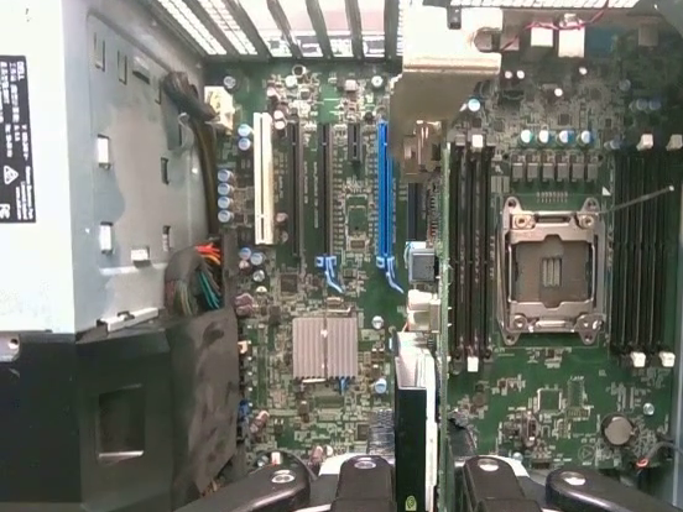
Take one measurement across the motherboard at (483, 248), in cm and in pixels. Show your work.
Physical size ≈ 30.5 cm
Edges: (236, 248), (674, 248)
Size in the image = 674 − 236 = 438 px
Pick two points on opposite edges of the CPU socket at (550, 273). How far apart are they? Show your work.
Physical size ≈ 8.3 cm
Edges: (550, 331), (552, 211)
Size in the image = √((552 − 550)² + (331 − 211)²) = 120 px
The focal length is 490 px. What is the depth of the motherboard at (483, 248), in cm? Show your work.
Depth = focal length × physical size / size in the image = 490 × 30.5 / 438 = 34.1 cm
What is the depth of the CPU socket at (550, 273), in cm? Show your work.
Depth = focal length × physical size / size in the image = 490 × 8.3 / 120 = 33.9 cm
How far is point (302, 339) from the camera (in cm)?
33.5
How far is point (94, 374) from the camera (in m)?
0.198
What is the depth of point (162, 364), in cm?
22.3
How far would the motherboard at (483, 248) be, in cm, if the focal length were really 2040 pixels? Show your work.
Depth = focal length × physical size / size in the image = 2040 × 30.5 / 438 = 142.1 cm
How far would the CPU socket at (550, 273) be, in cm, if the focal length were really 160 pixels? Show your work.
Depth = focal length × physical size / size in the image = 160 × 8.3 / 120 = 11.1 cm
